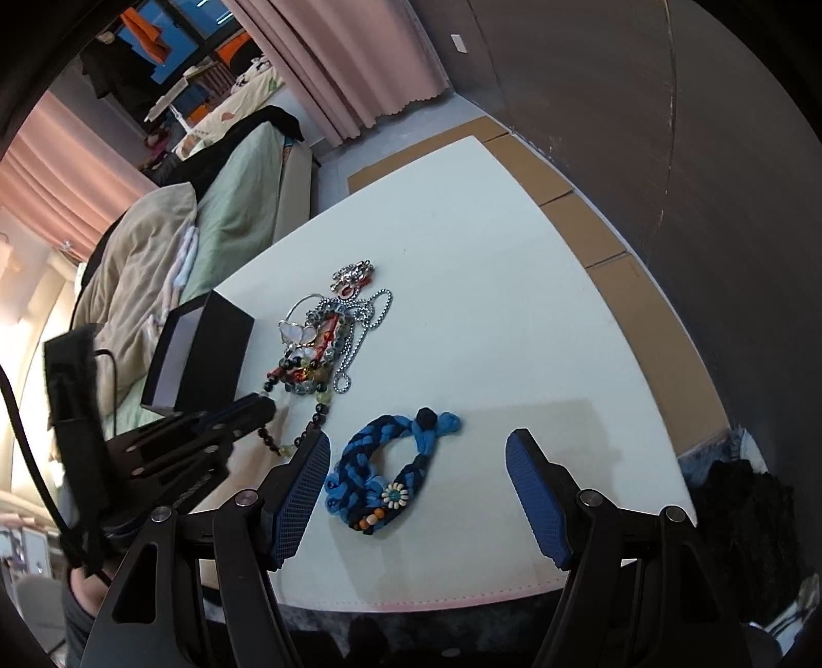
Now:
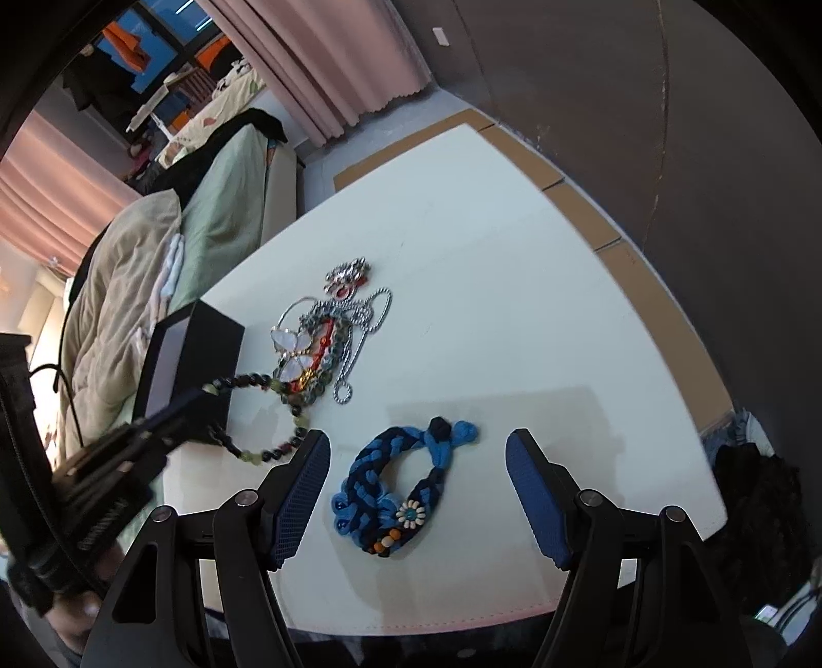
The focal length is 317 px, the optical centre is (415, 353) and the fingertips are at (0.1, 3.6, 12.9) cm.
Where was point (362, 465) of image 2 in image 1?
[354, 448]
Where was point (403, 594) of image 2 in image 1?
[389, 571]
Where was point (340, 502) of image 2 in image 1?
[332, 482]
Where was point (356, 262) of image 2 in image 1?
[361, 264]
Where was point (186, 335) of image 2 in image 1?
[199, 324]
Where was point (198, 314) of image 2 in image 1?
[211, 304]
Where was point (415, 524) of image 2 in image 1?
[399, 505]
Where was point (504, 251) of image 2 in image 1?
[498, 261]
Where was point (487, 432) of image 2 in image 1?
[470, 424]
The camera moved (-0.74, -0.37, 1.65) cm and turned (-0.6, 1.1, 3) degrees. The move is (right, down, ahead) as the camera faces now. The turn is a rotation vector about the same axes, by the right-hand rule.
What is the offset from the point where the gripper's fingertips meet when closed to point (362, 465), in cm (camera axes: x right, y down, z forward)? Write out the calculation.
Match in image 1: (354, 448)
Lens distortion: too large to triangulate
Estimated depth ≈ 14.8 cm
Right of the camera ≈ -2.6 cm
Down from the camera ≈ 5.5 cm
From the fingertips = (right, down, depth) - fingertips = (-2.6, 5.5, 14.8) - (0.1, 3.6, 12.9) = (-2.7, 1.9, 1.9) cm
Between the fingers? no
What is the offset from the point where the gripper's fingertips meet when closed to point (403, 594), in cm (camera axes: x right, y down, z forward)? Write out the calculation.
Match in image 1: (389, 571)
Lens distortion: too large to triangulate
Estimated depth ≈ 12.7 cm
Right of the camera ≈ -0.6 cm
Down from the camera ≈ 12.2 cm
From the fingertips = (right, down, depth) - fingertips = (-0.6, 12.2, 12.7) - (0.1, 3.6, 12.9) = (-0.7, 8.6, -0.2) cm
Between the fingers? no
